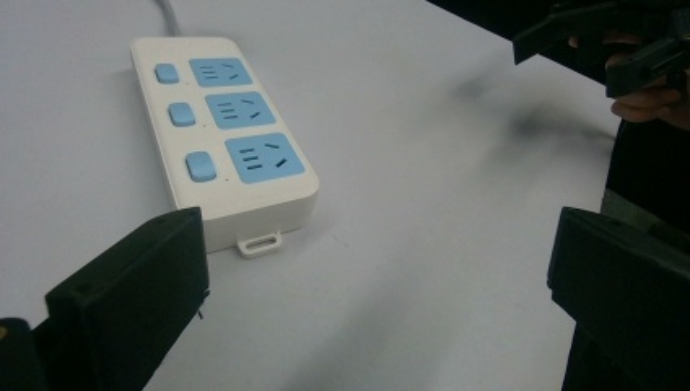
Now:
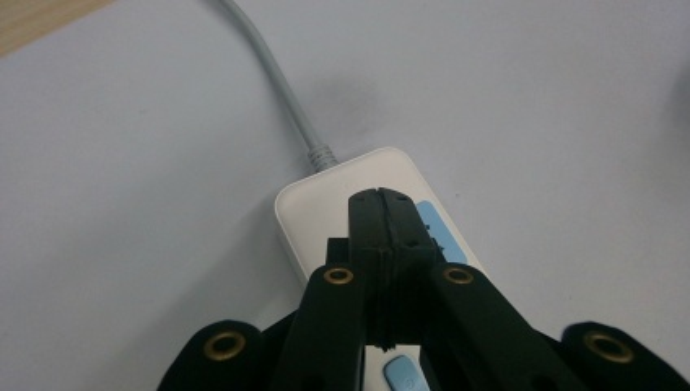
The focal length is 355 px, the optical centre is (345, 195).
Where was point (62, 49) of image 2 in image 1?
out of view
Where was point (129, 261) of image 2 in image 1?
[17, 75]
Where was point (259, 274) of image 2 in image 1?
[114, 97]
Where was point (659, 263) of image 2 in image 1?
[423, 145]
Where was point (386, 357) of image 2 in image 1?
[173, 105]
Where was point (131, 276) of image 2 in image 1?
[14, 81]
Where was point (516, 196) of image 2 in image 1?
[324, 99]
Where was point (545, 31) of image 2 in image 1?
[378, 39]
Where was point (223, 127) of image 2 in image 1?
[121, 36]
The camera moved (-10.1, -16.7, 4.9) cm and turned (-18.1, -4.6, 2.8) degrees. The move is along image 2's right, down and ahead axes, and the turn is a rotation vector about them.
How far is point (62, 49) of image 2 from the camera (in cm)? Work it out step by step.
In image 1: out of view, so can't triangulate
Estimated depth ≈ 20.3 cm
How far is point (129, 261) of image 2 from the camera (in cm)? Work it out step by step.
In image 1: (17, 75)
Lens distortion: small
Corrected for the turn = (17, 75) rotated by (18.1, 4.6, -2.8) degrees = (11, -36)
Shift in y = -36 - 261 = -297 px
Pixels from centre = -36 - 195 = -231 px
Depth = (focal length * move down - pixels from centre * move ahead) / shift = (355 * (-16.7) - (-231) * 4.9) / (-297) = (-5928.5 - (-1131.9)) / (-297) = -4796.6 / (-297) = 16.2 cm
